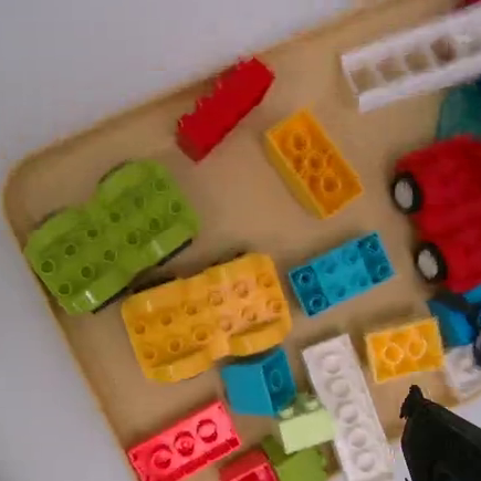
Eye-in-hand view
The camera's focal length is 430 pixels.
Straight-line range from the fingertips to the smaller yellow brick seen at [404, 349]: 9 inches.
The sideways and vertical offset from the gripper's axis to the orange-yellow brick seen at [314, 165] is 3 inches to the right and 0 inches up.
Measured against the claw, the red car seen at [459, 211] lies right.
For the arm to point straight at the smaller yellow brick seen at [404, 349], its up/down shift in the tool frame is 4 inches down.
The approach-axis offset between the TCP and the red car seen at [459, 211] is 8 inches.
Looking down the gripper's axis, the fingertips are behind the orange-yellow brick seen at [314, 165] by 8 inches.
